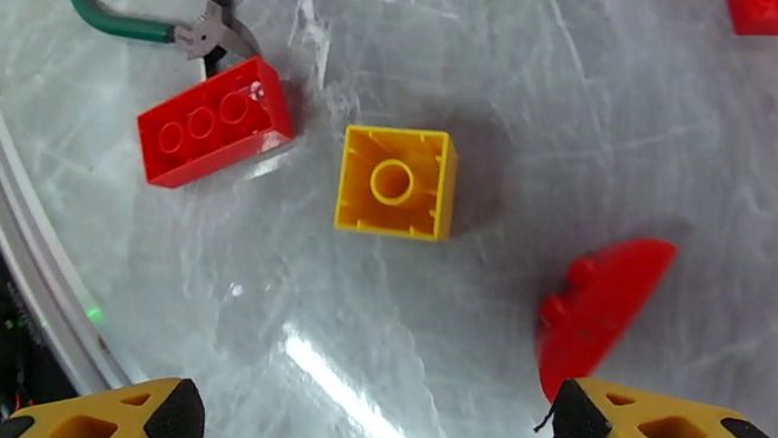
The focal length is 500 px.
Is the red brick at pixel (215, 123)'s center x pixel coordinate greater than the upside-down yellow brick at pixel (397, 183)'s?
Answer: No
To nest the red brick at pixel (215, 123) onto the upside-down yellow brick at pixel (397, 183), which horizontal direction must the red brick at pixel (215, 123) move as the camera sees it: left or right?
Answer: Right
